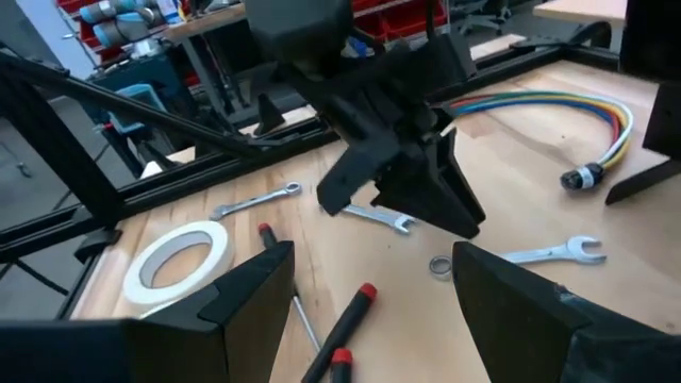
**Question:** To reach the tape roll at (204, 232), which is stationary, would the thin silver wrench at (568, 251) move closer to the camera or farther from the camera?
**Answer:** farther

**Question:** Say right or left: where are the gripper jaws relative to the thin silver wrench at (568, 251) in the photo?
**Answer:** left

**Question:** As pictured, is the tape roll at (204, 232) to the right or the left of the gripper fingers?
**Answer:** left

